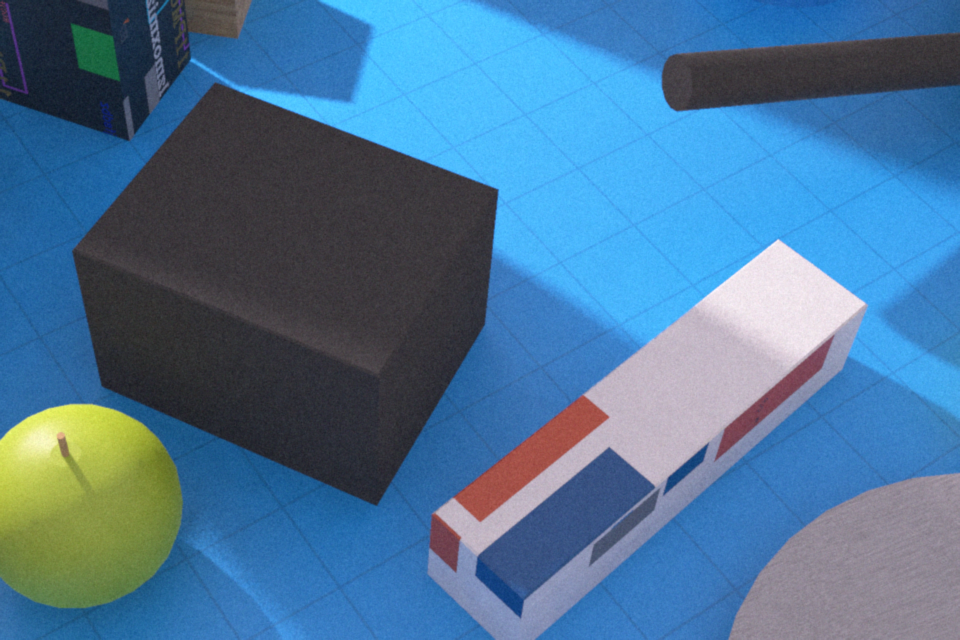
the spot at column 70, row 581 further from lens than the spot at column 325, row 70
No
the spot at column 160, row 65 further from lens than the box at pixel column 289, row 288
Yes
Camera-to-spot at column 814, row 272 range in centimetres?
57.5 cm
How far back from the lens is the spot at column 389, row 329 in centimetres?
50.0 cm
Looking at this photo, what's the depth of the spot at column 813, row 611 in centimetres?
51.8 cm
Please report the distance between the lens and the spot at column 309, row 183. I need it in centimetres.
53.7 cm
